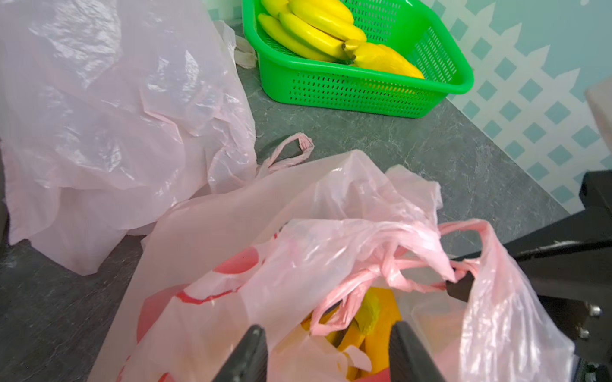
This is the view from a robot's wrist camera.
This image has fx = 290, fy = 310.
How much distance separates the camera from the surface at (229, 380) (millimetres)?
72
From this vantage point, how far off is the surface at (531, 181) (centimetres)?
52
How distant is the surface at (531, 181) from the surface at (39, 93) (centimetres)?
68
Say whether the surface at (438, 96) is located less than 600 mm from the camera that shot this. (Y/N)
Y
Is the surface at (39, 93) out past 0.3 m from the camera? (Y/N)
N
